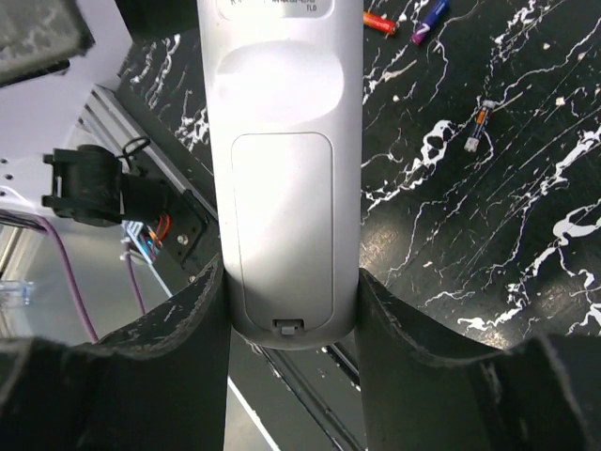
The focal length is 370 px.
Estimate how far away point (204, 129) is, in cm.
50.2
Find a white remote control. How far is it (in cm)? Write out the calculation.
Location: (283, 188)
Edge pixels: (214, 175), (360, 175)
Span in pixels = 360 − 214 = 146 px
Physical span ≈ 4.2 cm
Depth = focal length × physical span ÷ span in pixels = 370 × 4.2 ÷ 146 = 10.6 cm
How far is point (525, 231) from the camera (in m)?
0.292
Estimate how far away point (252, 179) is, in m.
0.102
